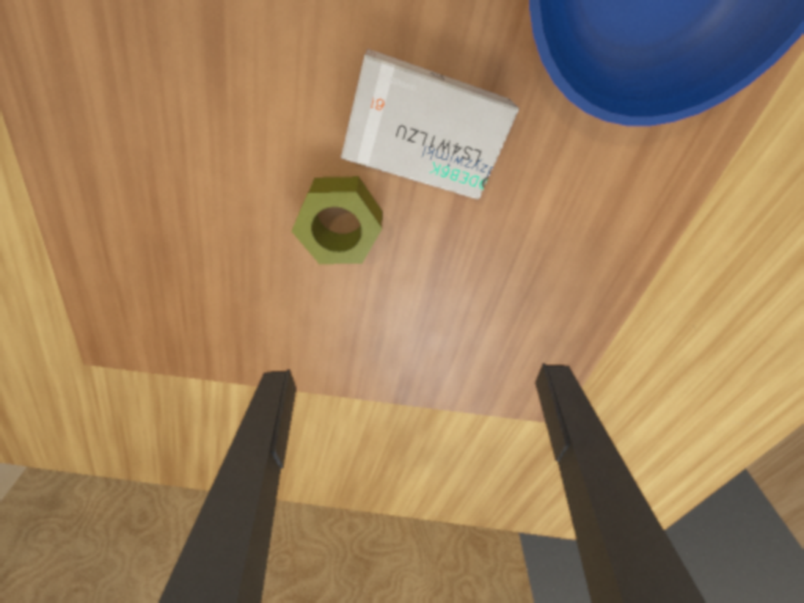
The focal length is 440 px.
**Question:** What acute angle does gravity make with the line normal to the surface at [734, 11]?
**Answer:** 42 degrees.

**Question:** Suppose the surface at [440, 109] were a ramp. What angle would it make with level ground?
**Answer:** 0 degrees.

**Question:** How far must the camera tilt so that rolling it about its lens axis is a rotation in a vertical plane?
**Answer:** 53 degrees.

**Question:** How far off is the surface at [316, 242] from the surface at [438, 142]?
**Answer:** 6 centimeters.

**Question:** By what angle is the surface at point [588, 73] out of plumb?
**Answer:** 39 degrees.

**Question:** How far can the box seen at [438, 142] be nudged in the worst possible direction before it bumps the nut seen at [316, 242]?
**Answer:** 1 centimeter.

